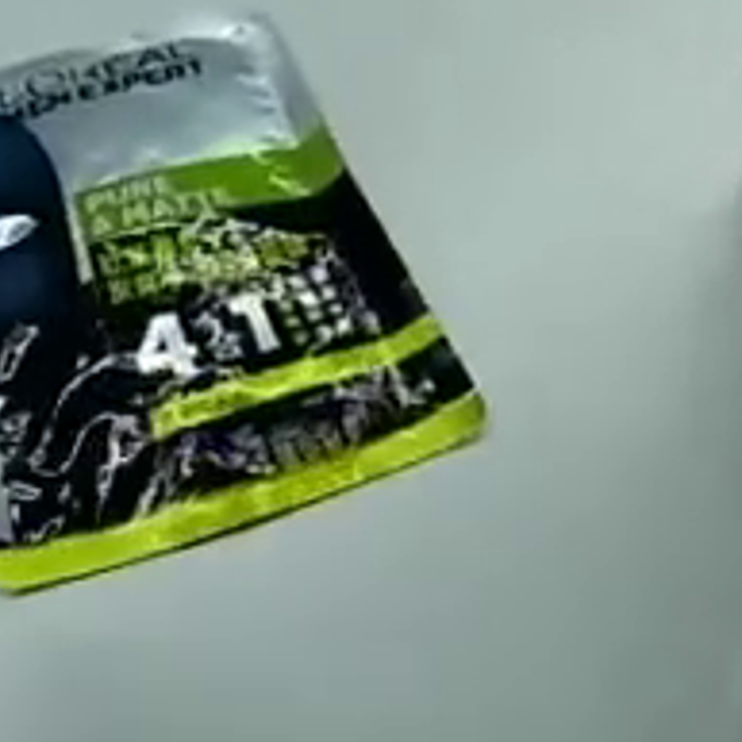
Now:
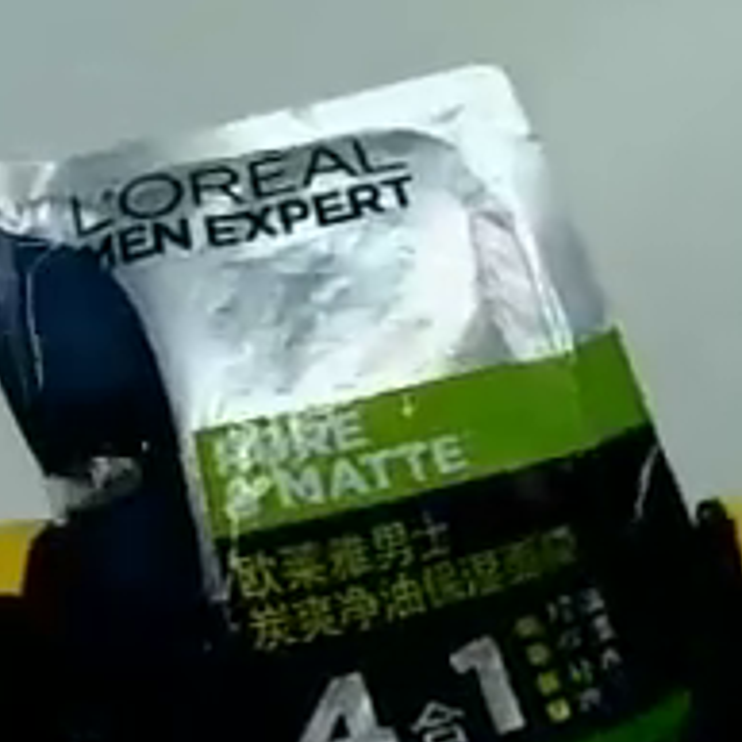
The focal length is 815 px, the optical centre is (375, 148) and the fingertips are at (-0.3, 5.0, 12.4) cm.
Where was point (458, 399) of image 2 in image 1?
[229, 168]
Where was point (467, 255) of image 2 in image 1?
[236, 96]
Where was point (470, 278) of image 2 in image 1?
[237, 108]
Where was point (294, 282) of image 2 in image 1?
[131, 115]
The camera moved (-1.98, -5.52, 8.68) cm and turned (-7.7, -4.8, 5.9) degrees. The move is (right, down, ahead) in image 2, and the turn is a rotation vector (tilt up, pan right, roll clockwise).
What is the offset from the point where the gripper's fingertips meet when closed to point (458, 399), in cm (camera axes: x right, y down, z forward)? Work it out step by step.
In image 1: (229, 168)
Lens distortion: small
With the camera's turn undone = (229, 168) rotated by (7.7, 4.8, -5.9) degrees = (295, 70)
Parallax in y = 70 − 399 = -329 px
Pixels from centre = 70 − 148 = -78 px
Depth = (focal length × move down − pixels from centre × move ahead) / parallax = (815 × (-5.52) − (-78) × 8.68) / (-329) = (-4498.8 − (-677.04)) / (-329) = -3821.76 / (-329) = 11.6 cm
Right of the camera = (x − centre x) × depth / focal length = (458 − 375) × 11.6 / 815 = 1.2 cm
Down from the camera = (y − centre y) × depth / focal length = (399 − 148) × 11.6 / 815 = 3.6 cm
Offset = (right, down, depth) − fingertips = (1.2, 3.6, 11.6) − (-0.3, 5.0, 12.4) = (1.5, -1.4, -0.8) cm
Between the fingers? maybe
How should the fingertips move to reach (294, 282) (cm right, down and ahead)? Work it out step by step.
In image 1: (131, 115)
Lens distortion: small
With the camera's turn undone = (131, 115) rotated by (7.7, 4.8, -5.9) degrees = (194, 28)
Parallax in y = 28 − 282 = -254 px
Pixels from centre = 28 − 148 = -120 px
Depth = (focal length × move down − pixels from centre × move ahead) / parallax = (815 × (-5.52) − (-120) × 8.68) / (-254) = (-4498.8 − (-1041.6)) / (-254) = -3457.2 / (-254) = 13.6 cm
Right of the camera = (x − centre x) × depth / focal length = (294 − 375) × 13.6 / 815 = -1.4 cm
Down from the camera = (y − centre y) × depth / focal length = (282 − 148) × 13.6 / 815 = 2.2 cm
Offset = (right, down, depth) − fingertips = (-1.4, 2.2, 13.6) − (-0.3, 5.0, 12.4) = (-1.1, -2.8, 1.2) cm
Between the fingers? no
